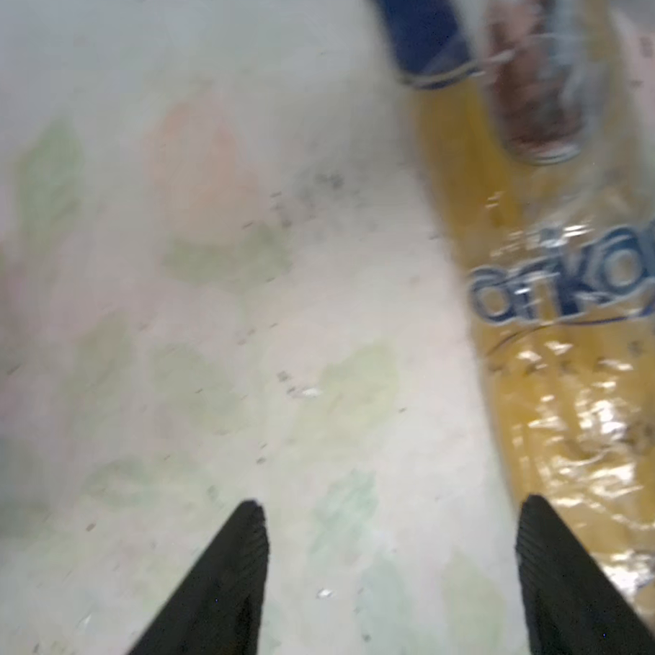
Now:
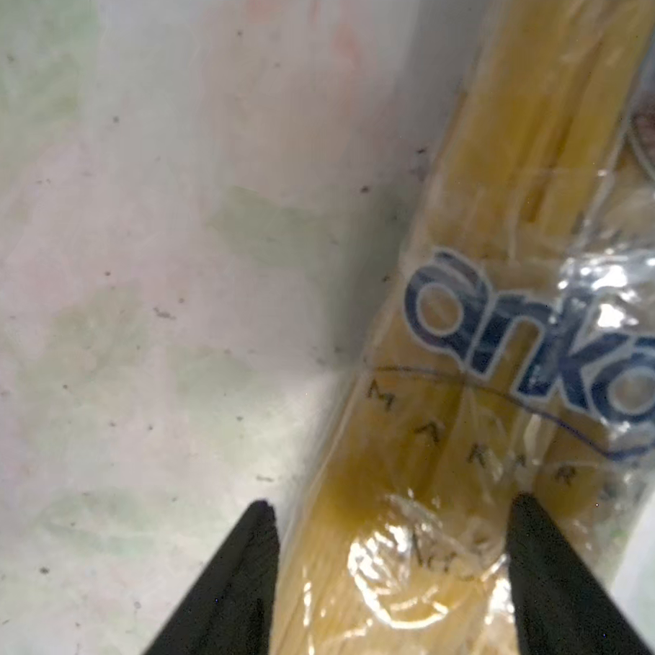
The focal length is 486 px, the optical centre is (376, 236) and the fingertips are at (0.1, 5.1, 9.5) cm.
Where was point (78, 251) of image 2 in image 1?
[87, 295]
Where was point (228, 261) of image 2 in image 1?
[175, 285]
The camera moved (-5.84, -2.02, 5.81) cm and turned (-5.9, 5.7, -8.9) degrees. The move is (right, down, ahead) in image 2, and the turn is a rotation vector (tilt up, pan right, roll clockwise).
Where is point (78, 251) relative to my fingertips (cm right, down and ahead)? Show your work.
In image 1: (87, 295)
Lens distortion: small
Corrected for the turn = (87, 295) rotated by (5.9, -5.7, 8.9) degrees = (16, 195)
Shift in x = 16 - 78 = -62 px
Pixels from centre = 16 - 376 = -360 px
Depth = (focal length × move right - pixels from centre × move ahead) / shift = (486 × (-5.84) - (-360) × 5.81) / (-62) = (-2838.24 - (-2091.6)) / (-62) = -746.64 / (-62) = 12.0 cm
Right of the camera = (x - centre x) × depth / focal length = (78 - 376) × 12.0 / 486 = -7.4 cm
Down from the camera = (y - centre y) × depth / focal length = (251 - 236) × 12.0 / 486 = 0.4 cm
From the fingertips = (right, down, depth) - fingertips = (-7.4, 0.4, 12.0) - (0.1, 5.1, 9.5) = (-7.5, -4.7, 2.5) cm
Between the fingers? no
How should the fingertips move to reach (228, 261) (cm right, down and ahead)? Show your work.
In image 1: (175, 285)
Lens distortion: small
Corrected for the turn = (175, 285) rotated by (5.9, -5.7, 8.9) degrees = (115, 199)
Shift in x = 115 - 228 = -113 px
Pixels from centre = 115 - 376 = -261 px
Depth = (focal length × move right - pixels from centre × move ahead) / shift = (486 × (-5.84) - (-261) × 5.81) / (-113) = (-2838.24 - (-1516.41)) / (-113) = -1321.83 / (-113) = 11.7 cm
Right of the camera = (x - centre x) × depth / focal length = (228 - 376) × 11.7 / 486 = -3.6 cm
Down from the camera = (y - centre y) × depth / focal length = (261 - 236) × 11.7 / 486 = 0.6 cm
From the fingertips = (right, down, depth) - fingertips = (-3.6, 0.6, 11.7) - (0.1, 5.1, 9.5) = (-3.7, -4.5, 2.2) cm
Between the fingers? no
